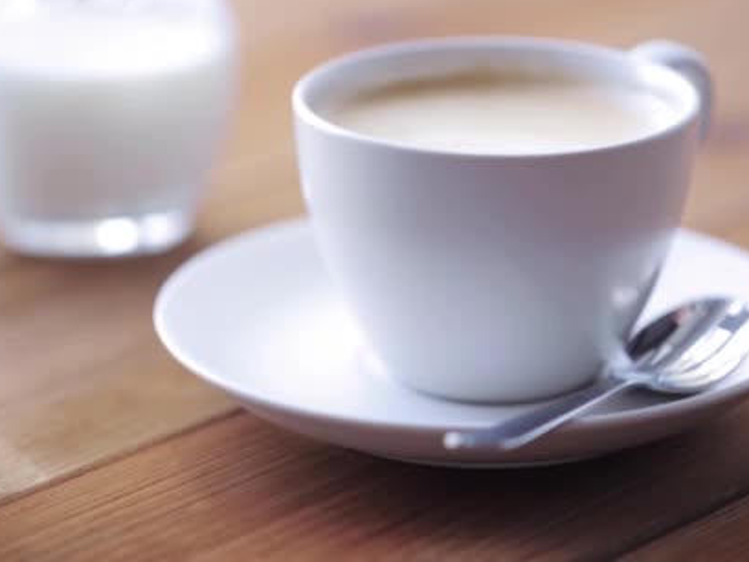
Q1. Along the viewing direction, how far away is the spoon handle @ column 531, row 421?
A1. 0.478 m

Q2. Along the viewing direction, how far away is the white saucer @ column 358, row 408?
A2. 0.526 m

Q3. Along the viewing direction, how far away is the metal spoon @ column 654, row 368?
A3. 0.523 m

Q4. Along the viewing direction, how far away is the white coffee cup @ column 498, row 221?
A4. 0.500 m

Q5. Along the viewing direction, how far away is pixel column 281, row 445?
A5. 0.518 m

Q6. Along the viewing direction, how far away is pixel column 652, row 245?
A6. 0.525 m

